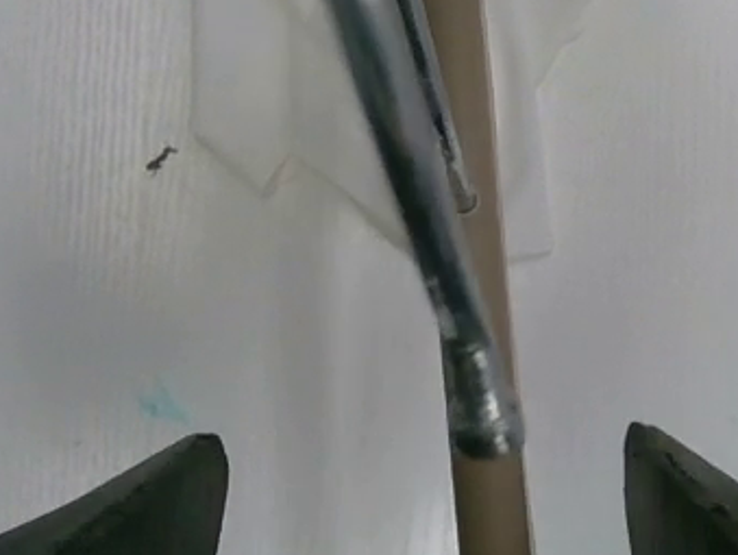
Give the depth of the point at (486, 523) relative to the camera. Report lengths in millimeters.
Its depth is about 109 mm.

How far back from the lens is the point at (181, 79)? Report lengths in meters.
The camera is 0.313 m from the point at (181, 79).

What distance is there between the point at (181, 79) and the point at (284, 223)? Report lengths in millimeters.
Approximately 61 mm.

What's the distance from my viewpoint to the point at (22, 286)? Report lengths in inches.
It's 11.9 in away.

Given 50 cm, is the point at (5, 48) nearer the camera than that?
yes

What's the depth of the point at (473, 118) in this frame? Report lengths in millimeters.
Roughly 127 mm from the viewpoint.

